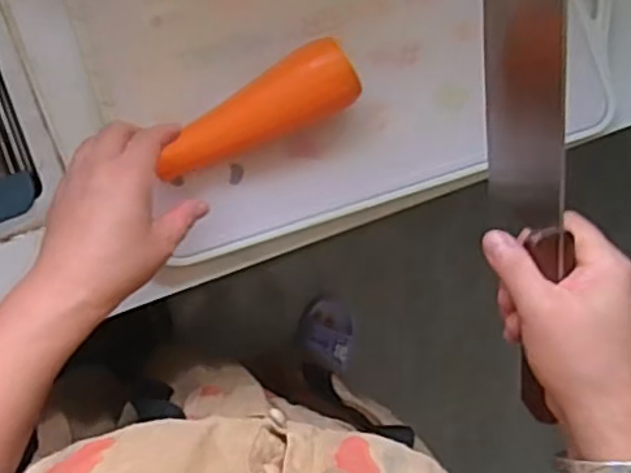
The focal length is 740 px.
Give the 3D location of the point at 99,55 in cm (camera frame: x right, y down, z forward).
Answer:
(-17.5, -14.7, 58.1)

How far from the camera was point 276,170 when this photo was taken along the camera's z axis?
59.5cm

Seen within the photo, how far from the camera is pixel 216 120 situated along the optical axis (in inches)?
21.30

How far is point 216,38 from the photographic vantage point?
0.59 metres

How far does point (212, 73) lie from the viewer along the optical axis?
1.922ft

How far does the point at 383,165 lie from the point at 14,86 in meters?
0.31

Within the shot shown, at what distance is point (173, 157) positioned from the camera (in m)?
0.54

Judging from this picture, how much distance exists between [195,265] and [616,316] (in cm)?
32.3

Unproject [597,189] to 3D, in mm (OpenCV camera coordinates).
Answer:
(543, -93, 1477)

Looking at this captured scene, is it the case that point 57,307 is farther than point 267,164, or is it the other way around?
point 267,164

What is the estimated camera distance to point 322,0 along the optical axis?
0.61 meters

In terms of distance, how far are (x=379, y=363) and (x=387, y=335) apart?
2.34 inches

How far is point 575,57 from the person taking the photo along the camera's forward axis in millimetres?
647

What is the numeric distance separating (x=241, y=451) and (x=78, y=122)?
34.2 cm

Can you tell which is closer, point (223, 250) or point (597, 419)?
point (597, 419)

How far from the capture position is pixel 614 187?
4.838 feet

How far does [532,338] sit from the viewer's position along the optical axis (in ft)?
1.29

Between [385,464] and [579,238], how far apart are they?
16.4 centimetres

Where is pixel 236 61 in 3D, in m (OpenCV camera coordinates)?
(-0.066, -0.142, 0.591)

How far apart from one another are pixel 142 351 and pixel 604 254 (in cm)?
101.4
